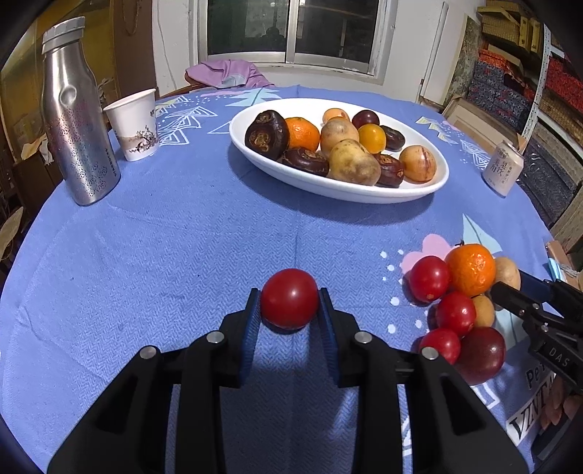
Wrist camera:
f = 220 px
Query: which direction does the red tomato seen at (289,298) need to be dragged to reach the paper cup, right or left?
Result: Left
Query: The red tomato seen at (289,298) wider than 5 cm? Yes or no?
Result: No
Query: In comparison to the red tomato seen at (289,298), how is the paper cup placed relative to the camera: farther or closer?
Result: Farther
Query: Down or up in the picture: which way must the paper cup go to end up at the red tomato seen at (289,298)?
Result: Down
